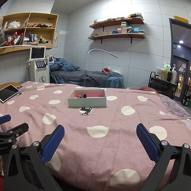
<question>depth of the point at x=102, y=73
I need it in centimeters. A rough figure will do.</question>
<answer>About 121 cm from the camera.</answer>
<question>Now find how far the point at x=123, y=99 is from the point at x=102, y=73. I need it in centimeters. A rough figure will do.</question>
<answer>Just about 77 cm.</answer>
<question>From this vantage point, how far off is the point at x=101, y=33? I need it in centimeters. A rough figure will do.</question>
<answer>Roughly 167 cm.</answer>
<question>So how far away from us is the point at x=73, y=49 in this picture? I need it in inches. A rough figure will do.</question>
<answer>Approximately 95 in.</answer>
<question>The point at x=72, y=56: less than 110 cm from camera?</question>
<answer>No.</answer>
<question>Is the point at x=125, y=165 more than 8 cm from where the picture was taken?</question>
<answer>Yes.</answer>
